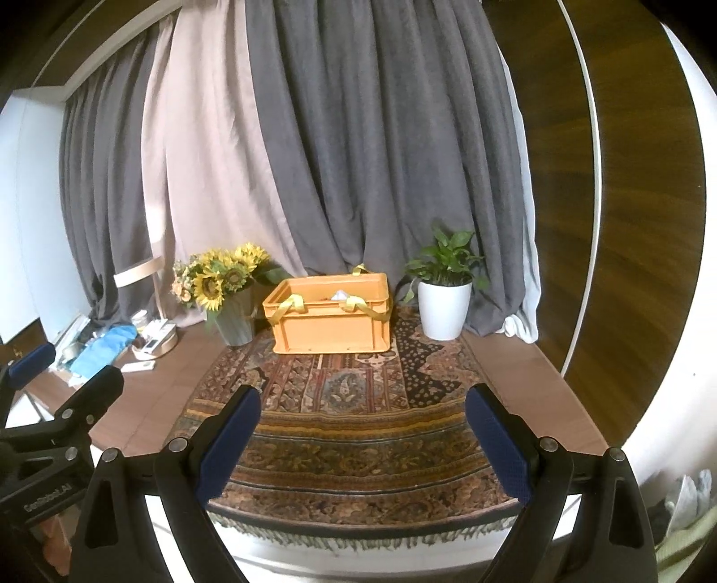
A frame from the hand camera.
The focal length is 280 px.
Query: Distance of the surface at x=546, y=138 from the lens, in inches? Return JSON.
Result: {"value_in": 17.7}
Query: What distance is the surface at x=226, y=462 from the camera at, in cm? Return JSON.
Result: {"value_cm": 7.4}
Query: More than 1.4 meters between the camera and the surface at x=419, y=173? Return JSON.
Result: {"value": false}
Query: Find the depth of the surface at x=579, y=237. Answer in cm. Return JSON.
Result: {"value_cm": 42.3}
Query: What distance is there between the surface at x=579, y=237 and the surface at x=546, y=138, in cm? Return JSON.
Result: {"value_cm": 25.6}
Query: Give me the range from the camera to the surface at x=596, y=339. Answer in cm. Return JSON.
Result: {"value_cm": 38.8}
